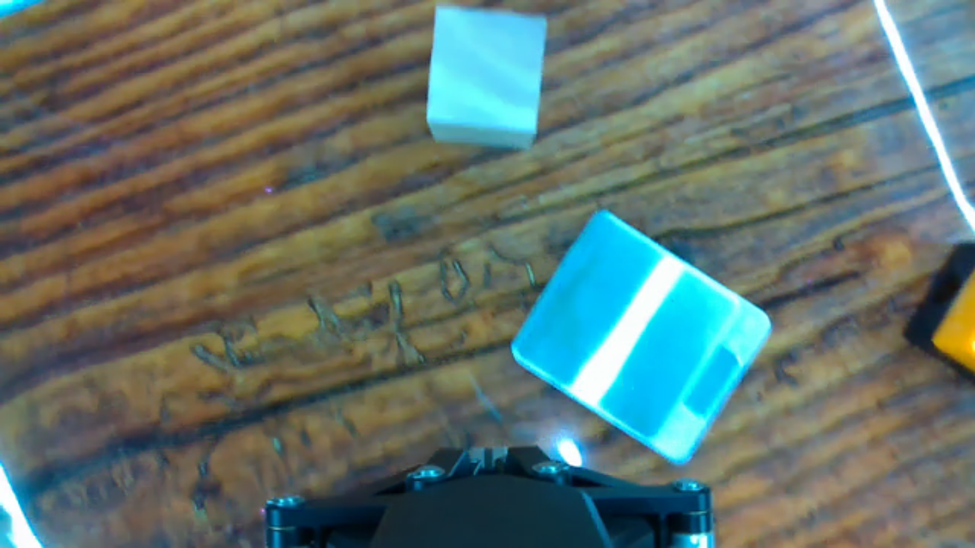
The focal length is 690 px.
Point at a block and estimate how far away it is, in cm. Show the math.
Position in the image: (489, 43)
Edge pixels: (429, 72), (540, 83)
Apparent size = √((540 − 429)² + (83 − 72)²) = 112 px
Actual size ≈ 5.9 cm
Depth = focal length × actual size ÷ apparent size = 690 × 5.9 ÷ 112 = 36.3 cm
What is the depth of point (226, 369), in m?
0.43
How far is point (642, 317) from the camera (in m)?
0.42
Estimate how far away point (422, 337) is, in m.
0.43
